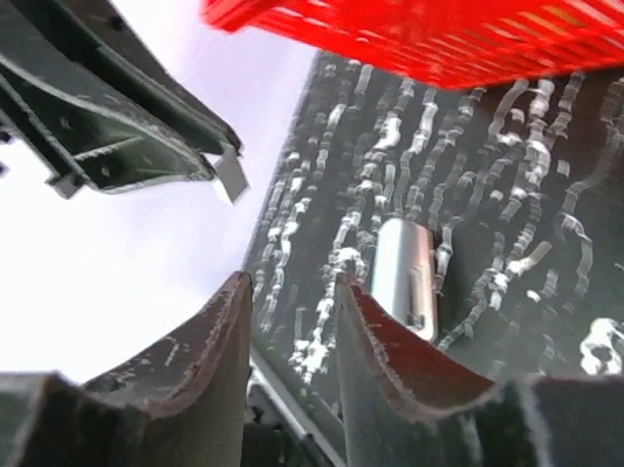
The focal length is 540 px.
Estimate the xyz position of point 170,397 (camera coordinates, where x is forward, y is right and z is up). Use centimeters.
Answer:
(6.6, -1.7, -2.0)

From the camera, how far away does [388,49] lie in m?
0.41

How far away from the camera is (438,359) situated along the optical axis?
0.09 m

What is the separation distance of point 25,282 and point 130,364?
746 mm

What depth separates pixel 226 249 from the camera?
33.27 inches

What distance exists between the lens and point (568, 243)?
0.38 metres

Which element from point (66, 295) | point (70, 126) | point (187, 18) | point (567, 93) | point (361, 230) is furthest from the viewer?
point (66, 295)

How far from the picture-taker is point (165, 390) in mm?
70

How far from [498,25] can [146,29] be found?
51.6 cm

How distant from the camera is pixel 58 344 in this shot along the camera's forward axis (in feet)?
2.56

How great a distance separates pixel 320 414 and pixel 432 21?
40.7cm

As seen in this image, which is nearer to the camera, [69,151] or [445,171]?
[69,151]

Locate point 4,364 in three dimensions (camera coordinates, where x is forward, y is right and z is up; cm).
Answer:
(75.2, -43.6, -18.6)

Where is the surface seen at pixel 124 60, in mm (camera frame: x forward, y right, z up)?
(233, -83, 76)

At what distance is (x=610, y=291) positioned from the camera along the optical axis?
344mm

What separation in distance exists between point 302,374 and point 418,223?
22.7cm

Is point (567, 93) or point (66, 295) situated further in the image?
point (66, 295)

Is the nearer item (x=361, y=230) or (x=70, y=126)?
(x=70, y=126)

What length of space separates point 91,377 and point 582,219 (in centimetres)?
72.4

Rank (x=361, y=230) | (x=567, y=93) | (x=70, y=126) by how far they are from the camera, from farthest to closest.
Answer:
(x=361, y=230) > (x=567, y=93) > (x=70, y=126)

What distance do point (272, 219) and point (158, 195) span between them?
0.17 metres

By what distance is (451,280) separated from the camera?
0.46 m

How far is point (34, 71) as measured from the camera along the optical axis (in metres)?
0.22
